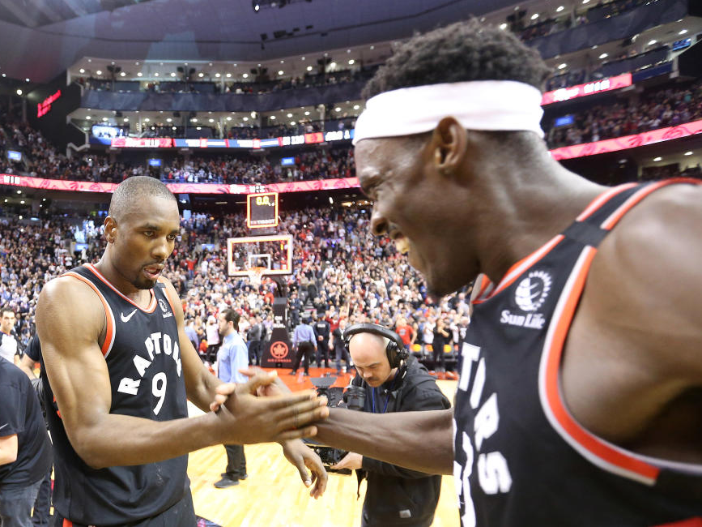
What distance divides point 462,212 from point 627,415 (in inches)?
21.8

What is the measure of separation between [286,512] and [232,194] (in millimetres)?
28642

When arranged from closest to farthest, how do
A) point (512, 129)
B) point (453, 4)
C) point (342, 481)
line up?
point (512, 129), point (342, 481), point (453, 4)

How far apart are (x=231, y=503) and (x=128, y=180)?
14.3 feet

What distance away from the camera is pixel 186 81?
3479 cm

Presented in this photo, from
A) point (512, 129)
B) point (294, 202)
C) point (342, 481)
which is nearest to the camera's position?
point (512, 129)

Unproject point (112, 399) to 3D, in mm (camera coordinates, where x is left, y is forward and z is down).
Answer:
(1114, 2171, 633)

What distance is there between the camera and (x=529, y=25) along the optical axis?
1075 inches

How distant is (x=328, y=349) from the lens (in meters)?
14.1

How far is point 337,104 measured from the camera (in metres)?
33.4

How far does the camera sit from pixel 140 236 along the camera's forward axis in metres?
2.50

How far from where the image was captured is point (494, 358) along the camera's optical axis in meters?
1.03

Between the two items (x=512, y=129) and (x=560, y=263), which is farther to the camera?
(x=512, y=129)

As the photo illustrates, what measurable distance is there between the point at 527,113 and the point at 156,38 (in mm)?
36513

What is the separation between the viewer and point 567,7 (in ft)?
86.4

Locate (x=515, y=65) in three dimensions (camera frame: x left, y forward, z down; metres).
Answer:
(-0.41, 1.13, -0.49)

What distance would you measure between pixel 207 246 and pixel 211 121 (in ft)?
42.1

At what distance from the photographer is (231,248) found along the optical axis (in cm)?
1814

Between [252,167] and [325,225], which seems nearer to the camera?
[325,225]

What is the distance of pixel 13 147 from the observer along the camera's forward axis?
3110cm

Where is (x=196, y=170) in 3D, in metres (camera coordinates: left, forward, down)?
(10.65, 31.99, -6.39)

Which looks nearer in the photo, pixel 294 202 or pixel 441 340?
pixel 441 340

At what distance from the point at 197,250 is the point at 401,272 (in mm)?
13396
